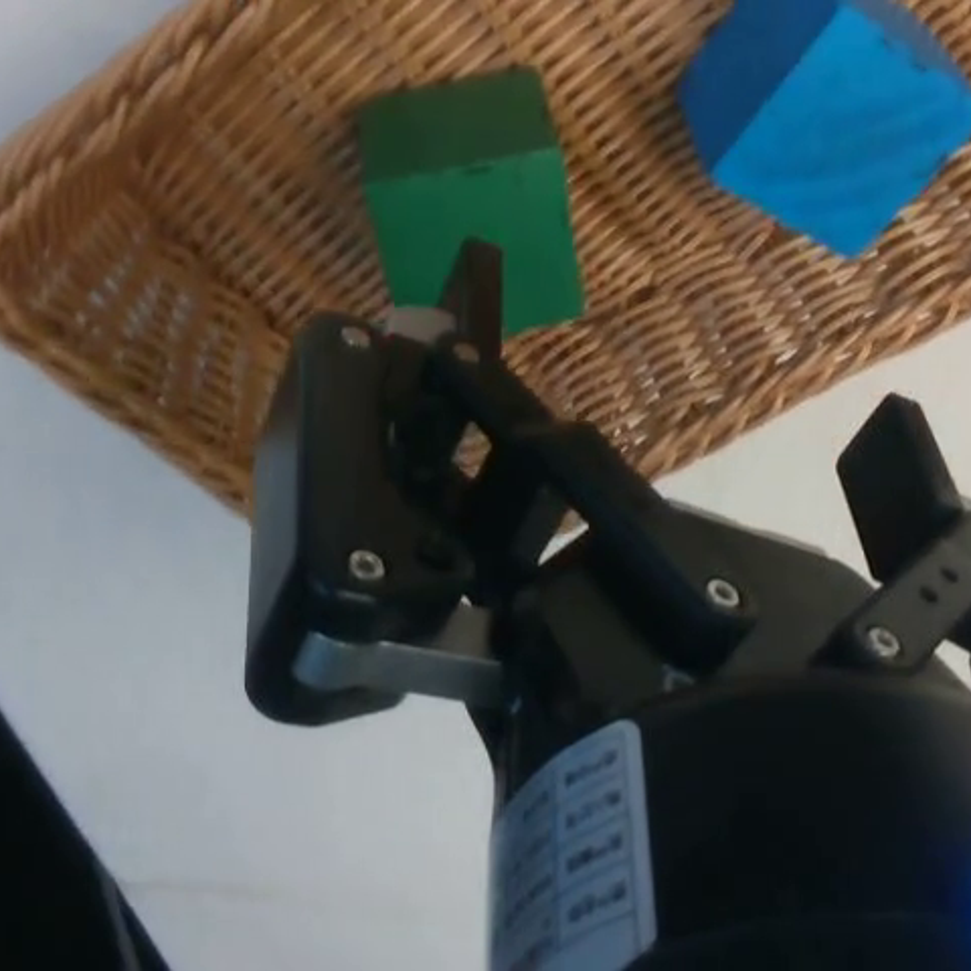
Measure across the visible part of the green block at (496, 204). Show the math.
Real span: about 4.8 cm
Edge pixels: (374, 231), (567, 189)
Span in the image = sqrt((567 - 374)^2 + (231 - 189)^2) = 198 px
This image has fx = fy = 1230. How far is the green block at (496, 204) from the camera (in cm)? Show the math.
Depth = focal length * real span / span in the image = 1230 * 4.8 / 198 = 29.8 cm
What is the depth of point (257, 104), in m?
0.334
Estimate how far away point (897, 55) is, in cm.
27.8
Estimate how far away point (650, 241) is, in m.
0.371
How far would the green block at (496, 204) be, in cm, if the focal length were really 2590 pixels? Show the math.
Depth = focal length * real span / span in the image = 2590 * 4.8 / 198 = 62.8 cm
